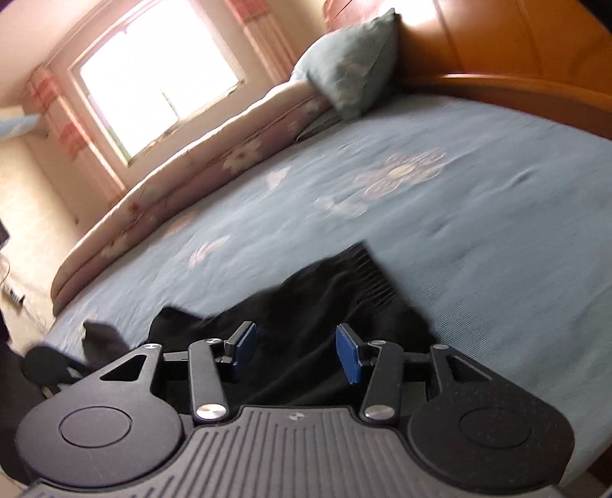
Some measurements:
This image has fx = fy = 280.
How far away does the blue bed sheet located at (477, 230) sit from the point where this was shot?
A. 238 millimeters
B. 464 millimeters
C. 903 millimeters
A
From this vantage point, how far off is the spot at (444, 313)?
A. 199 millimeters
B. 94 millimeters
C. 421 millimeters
A
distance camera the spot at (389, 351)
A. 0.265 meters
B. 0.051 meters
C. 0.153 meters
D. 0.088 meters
D
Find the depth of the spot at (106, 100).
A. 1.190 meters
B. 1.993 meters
B
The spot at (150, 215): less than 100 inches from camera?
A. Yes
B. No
A
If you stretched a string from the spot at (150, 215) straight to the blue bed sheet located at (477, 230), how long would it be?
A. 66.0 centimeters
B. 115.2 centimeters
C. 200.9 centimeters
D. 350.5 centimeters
B
